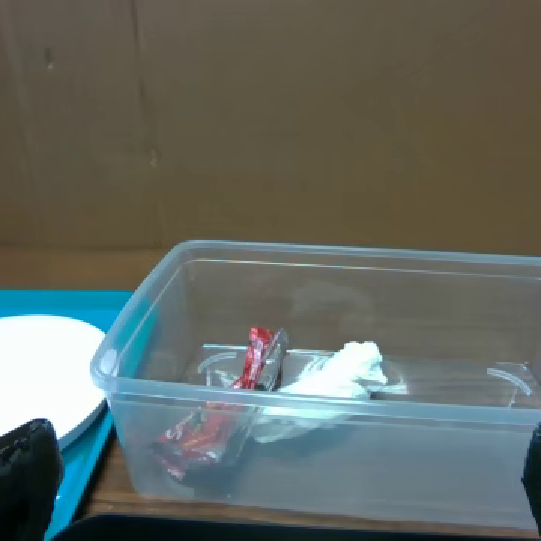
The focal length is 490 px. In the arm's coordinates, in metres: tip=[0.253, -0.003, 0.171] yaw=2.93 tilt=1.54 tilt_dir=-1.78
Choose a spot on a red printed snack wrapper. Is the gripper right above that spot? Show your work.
Red printed snack wrapper: at (202, 442)
Going straight down, the gripper lands: below the image
Error right in the image ≈ -0.047 m
Error up in the image ≈ 0.129 m
Image right, in the arm's axes = (cos(yaw), sin(yaw)) = (cos(2.93), sin(2.93)) = (-0.978, 0.210)
Image up, in the arm's axes = (-sin(yaw), cos(yaw)) = (-0.210, -0.978)
Move = error right × image right + error up × image up = -0.047 × (-0.978, 0.210) + 0.129 × (-0.210, -0.978) = (0.019, -0.136) m
Goal = tip + move = (0.253, -0.003) + (0.019, -0.136) = (0.272, -0.139) m
Distance to move = √(0.019² + (-0.136)²) = 0.137 m
Lined up (within 0.02 m)? 0.137 ≥ 0.02, so no
